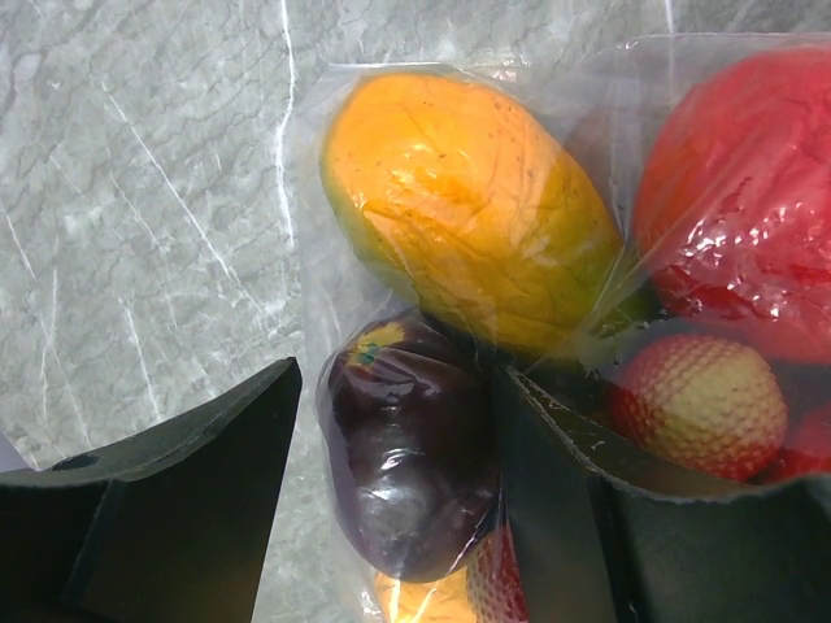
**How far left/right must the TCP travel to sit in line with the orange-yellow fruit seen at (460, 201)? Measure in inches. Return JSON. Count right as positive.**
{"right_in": 0.7}

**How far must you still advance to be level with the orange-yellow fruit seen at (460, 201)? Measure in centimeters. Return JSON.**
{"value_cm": 1.8}

